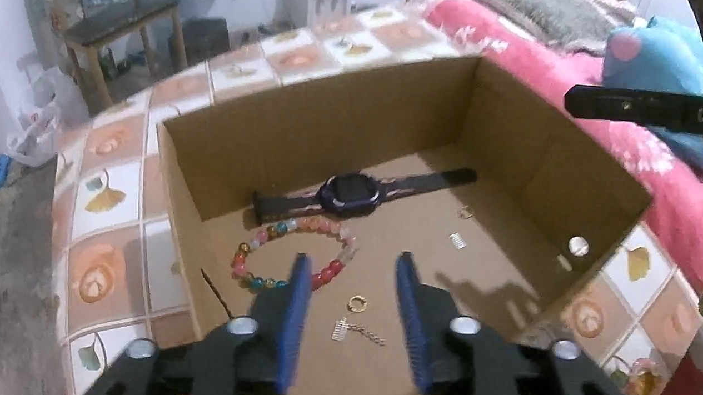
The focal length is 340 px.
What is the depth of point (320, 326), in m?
0.229
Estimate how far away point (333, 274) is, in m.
0.256
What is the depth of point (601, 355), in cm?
20.9
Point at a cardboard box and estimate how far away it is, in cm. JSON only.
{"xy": [547, 185], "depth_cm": 28.5}
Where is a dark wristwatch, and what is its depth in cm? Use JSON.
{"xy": [347, 195], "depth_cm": 29.9}
